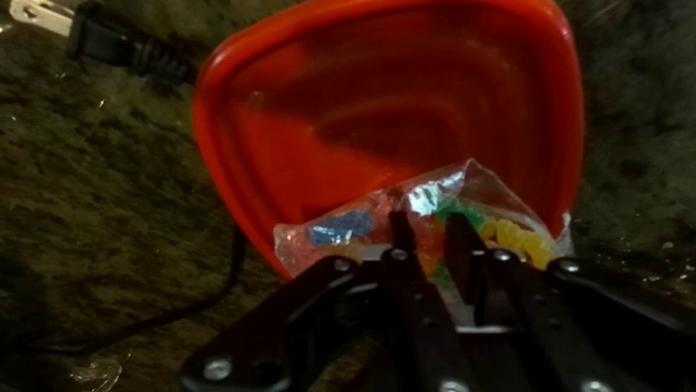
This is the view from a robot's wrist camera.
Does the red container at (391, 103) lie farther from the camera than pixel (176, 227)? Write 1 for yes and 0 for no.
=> 0
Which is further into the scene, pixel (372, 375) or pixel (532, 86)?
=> pixel (532, 86)
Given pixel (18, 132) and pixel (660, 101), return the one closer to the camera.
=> pixel (660, 101)
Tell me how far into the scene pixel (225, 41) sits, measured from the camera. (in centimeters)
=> 14.6
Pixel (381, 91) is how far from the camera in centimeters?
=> 16.1
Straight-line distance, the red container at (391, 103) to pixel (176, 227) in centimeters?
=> 14.3
